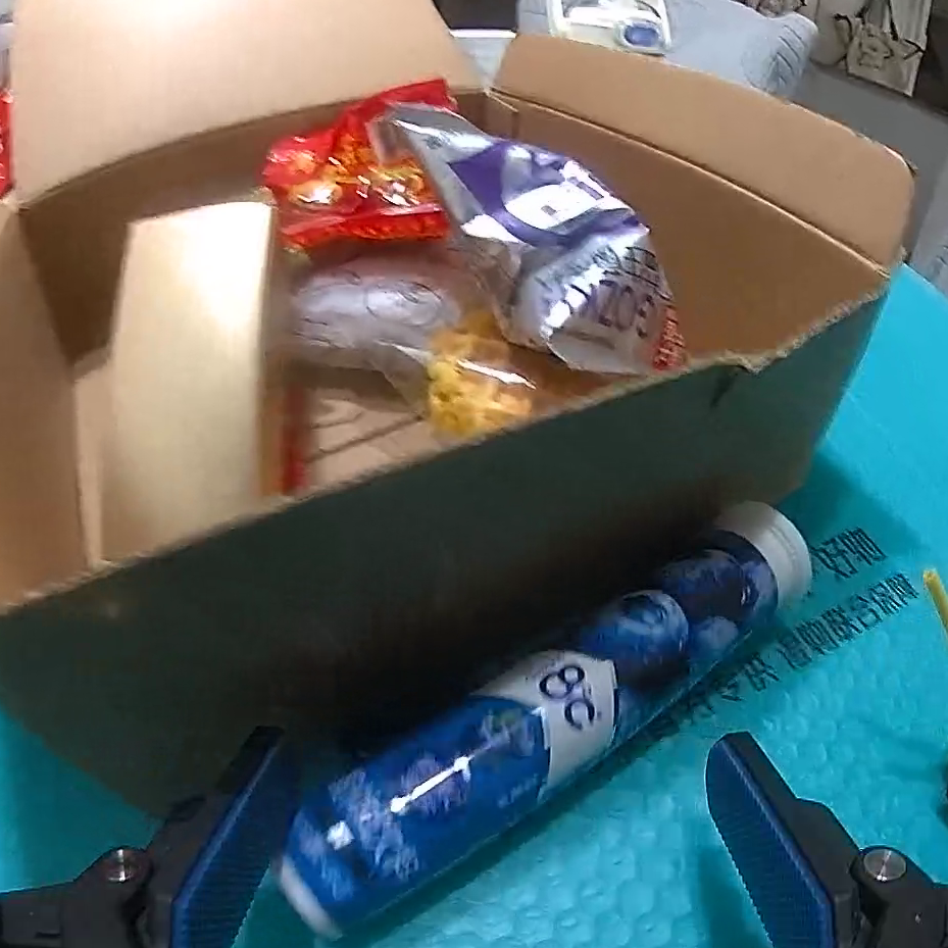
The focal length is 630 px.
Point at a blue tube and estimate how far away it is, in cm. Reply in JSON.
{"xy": [467, 776], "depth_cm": 11.3}
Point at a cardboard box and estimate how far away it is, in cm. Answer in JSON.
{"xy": [184, 76], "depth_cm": 19.3}
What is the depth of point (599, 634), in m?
0.132
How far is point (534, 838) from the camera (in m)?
0.132
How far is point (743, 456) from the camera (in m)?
0.141
